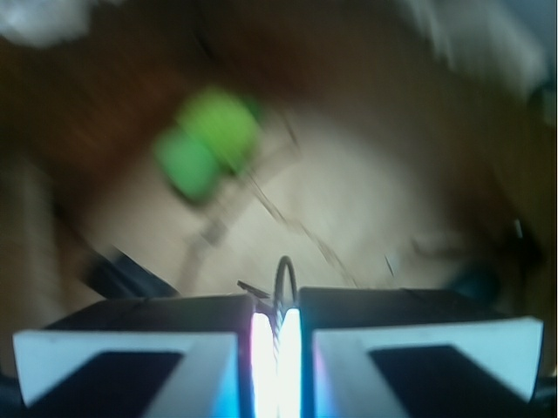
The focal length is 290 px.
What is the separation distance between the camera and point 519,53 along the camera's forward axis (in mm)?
85

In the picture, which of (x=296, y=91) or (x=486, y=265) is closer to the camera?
(x=486, y=265)

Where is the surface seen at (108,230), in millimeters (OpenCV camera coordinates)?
(-98, 11, 177)

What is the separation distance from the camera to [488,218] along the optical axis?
0.17m

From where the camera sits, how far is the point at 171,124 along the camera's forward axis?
0.640 ft

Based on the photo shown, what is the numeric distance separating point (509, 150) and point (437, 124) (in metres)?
0.05

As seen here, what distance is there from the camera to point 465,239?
0.537 ft

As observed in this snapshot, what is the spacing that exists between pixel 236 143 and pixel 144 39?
0.282 ft

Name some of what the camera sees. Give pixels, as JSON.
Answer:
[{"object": "thin metal key ring", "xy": [286, 277]}]

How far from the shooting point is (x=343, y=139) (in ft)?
0.63

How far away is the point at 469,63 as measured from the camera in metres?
0.11

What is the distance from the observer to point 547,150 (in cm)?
9.2

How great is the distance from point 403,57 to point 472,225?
0.358ft

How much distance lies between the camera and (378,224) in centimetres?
18.0

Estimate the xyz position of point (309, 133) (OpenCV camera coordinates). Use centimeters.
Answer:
(3.0, -5.4, 19.4)

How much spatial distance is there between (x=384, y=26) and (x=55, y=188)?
21.6cm

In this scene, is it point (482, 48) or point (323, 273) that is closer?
point (482, 48)
